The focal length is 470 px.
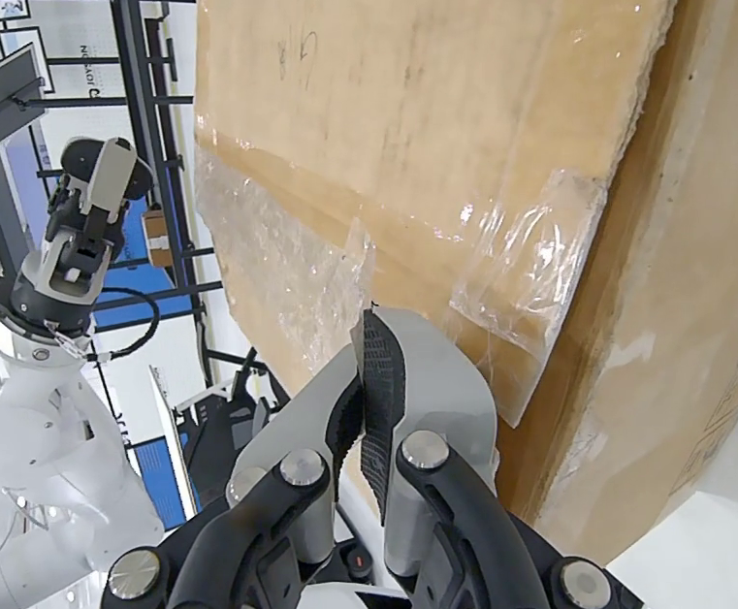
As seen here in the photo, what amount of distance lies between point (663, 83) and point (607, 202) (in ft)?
0.07

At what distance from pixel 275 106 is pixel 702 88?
16.6cm

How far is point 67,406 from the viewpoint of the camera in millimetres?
397

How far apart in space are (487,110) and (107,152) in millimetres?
300

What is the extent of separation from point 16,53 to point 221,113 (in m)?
2.10

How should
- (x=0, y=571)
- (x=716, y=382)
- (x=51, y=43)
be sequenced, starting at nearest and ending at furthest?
(x=716, y=382)
(x=0, y=571)
(x=51, y=43)

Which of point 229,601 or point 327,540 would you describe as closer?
point 229,601

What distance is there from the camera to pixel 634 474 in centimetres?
14.2

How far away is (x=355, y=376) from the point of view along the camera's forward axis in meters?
0.11

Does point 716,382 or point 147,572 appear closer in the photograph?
point 147,572

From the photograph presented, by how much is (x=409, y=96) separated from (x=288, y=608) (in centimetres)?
12.3

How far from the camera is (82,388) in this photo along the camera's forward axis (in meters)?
0.41

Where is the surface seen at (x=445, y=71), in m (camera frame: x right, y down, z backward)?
(0.017, -0.056, -0.115)

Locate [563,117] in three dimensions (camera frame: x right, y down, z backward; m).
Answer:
(0.036, -0.035, -0.088)

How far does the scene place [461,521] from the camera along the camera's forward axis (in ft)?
0.23

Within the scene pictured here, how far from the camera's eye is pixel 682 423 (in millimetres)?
149

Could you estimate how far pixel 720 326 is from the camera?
13.0 cm

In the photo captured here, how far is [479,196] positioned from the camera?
0.361ft

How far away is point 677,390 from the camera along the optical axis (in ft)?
0.43

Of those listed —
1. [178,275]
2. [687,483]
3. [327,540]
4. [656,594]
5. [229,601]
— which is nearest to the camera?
[229,601]

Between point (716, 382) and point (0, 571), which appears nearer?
point (716, 382)

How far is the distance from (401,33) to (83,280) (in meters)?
0.32

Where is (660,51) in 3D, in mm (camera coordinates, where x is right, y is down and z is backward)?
(46, -41, -74)
